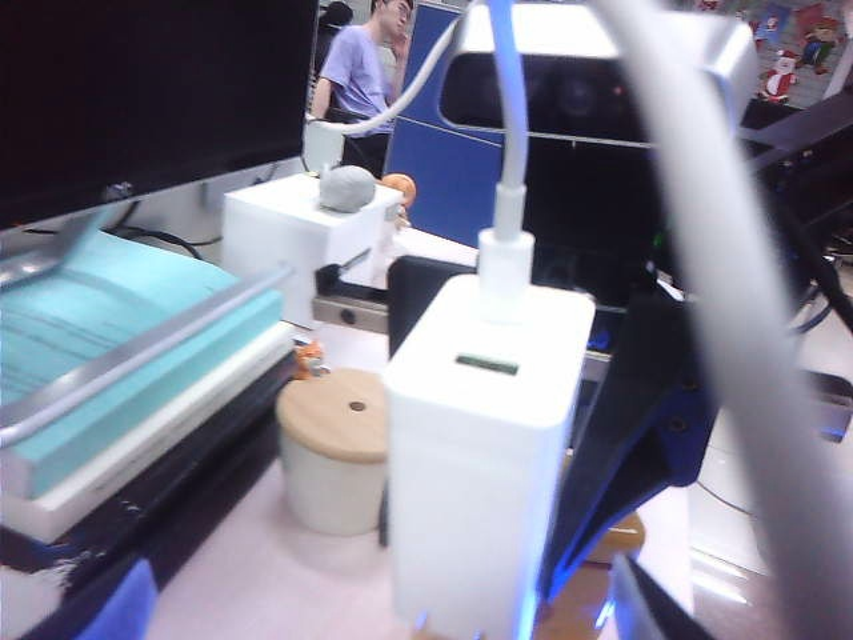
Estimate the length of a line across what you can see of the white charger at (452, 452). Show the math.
True span ~ 3.0 cm
Edge pixels: (389, 440), (559, 474)
Span in the image = sqrt((559 - 389)**2 + (474 - 440)**2) = 173 px
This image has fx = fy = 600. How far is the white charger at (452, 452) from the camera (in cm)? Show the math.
Depth = focal length * true span / span in the image = 600 * 3.0 / 173 = 10.4 cm
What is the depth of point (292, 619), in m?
0.352
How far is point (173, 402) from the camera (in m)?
0.396
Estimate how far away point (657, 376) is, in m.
0.153
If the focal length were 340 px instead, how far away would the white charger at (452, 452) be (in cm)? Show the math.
Depth = focal length * true span / span in the image = 340 * 3.0 / 173 = 5.9 cm
